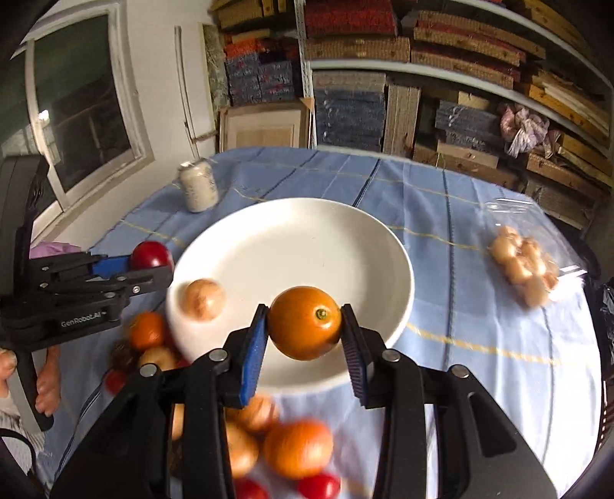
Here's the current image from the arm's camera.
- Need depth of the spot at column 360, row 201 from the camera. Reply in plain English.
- It's 39.1 cm away.
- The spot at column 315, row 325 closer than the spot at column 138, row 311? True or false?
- true
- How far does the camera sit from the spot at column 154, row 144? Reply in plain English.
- 107.6 cm from the camera.
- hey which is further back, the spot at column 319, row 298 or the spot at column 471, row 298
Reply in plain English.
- The spot at column 471, row 298, it's more distant.
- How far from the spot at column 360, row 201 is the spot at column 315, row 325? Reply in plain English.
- The distance is about 32.8 cm.
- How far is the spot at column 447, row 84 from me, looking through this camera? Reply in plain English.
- That's 81.1 cm.
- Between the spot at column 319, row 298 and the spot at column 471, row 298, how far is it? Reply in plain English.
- ~22.9 cm
